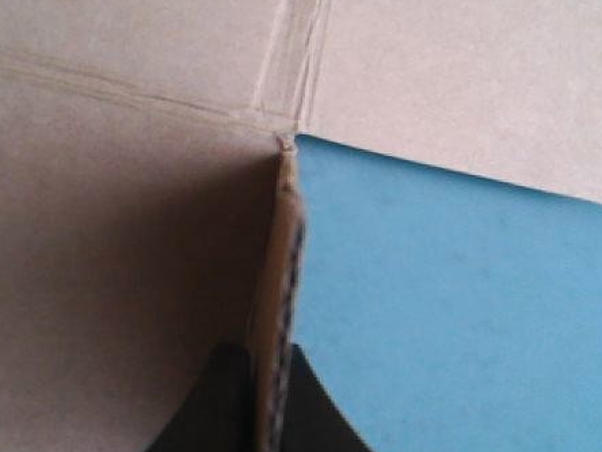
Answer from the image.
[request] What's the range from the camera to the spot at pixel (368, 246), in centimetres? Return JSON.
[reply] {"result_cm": 18.2}
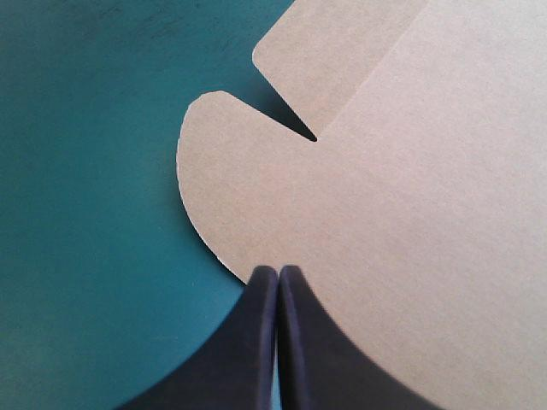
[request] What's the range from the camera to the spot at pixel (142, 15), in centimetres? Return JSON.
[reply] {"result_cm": 43.8}
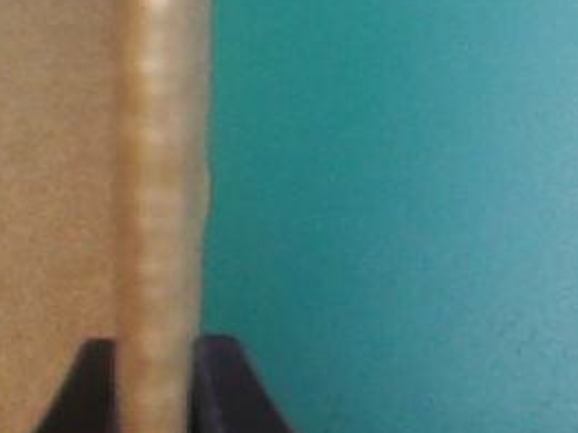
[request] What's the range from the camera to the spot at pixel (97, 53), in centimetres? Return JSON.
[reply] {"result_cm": 16.9}
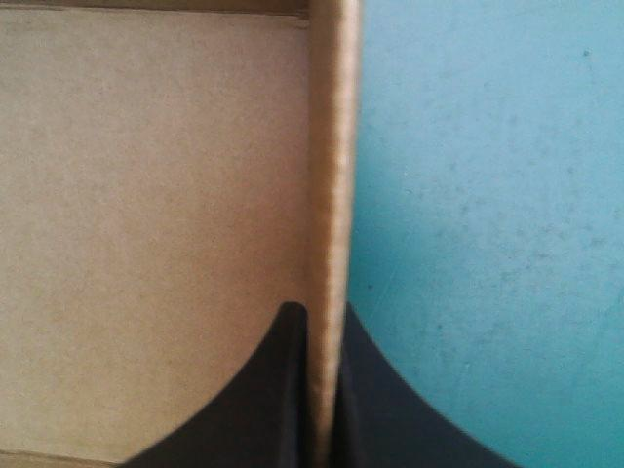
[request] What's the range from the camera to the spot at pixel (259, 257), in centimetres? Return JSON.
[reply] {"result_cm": 17.8}
